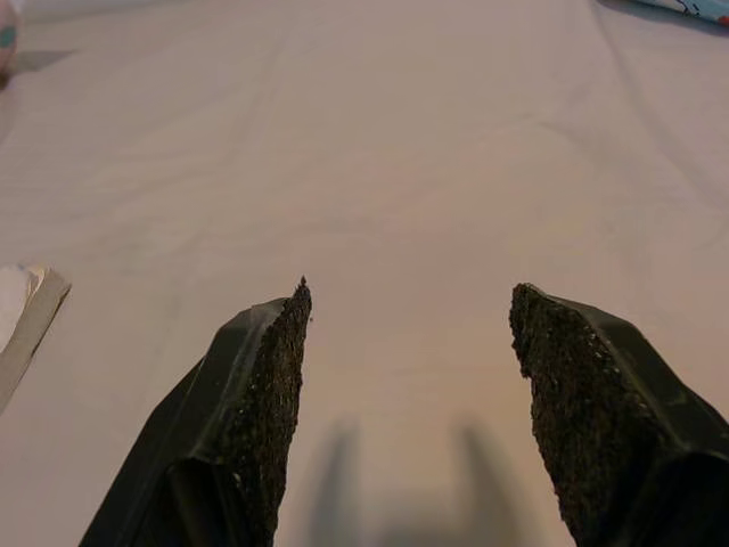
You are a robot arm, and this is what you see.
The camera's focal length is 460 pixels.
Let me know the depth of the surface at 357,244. Maybe 29 centimeters.
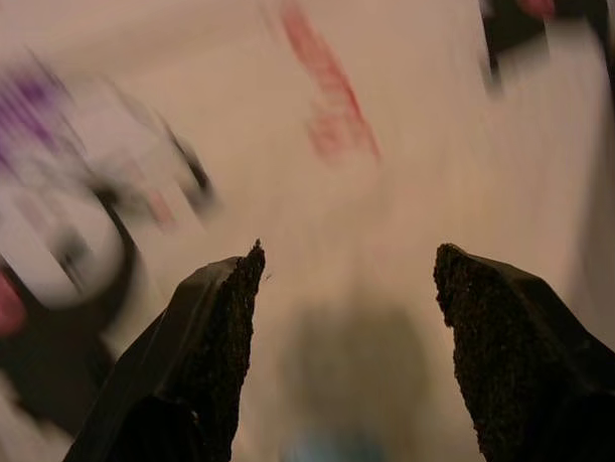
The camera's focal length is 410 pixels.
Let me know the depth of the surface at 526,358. Maybe 7 centimeters.
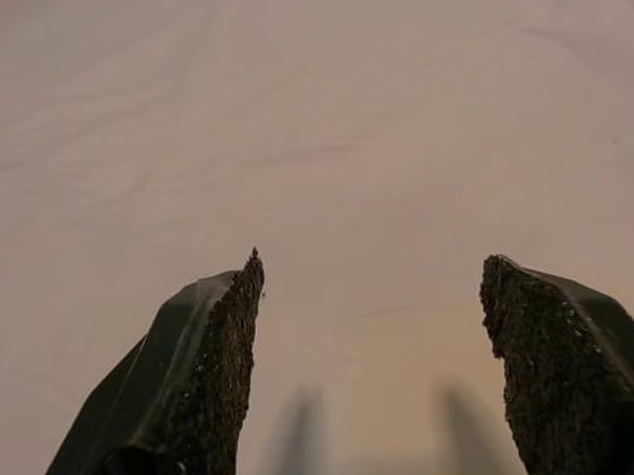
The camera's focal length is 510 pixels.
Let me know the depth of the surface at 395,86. Maybe 31 centimeters.
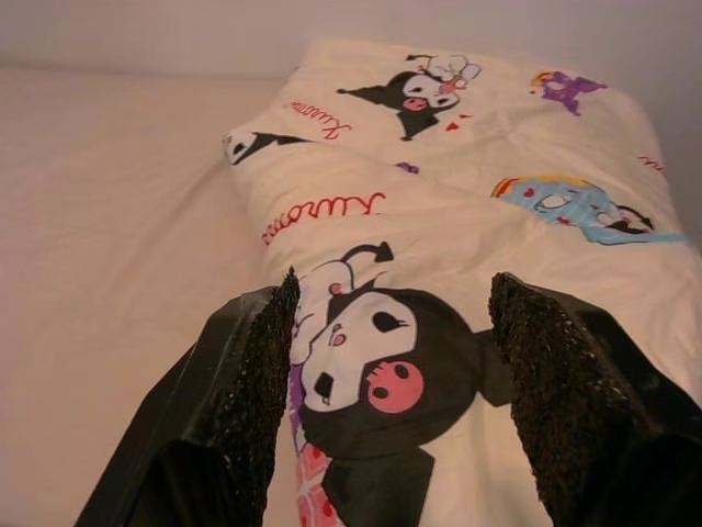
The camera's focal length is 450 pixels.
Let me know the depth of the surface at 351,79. Maybe 85 centimeters.
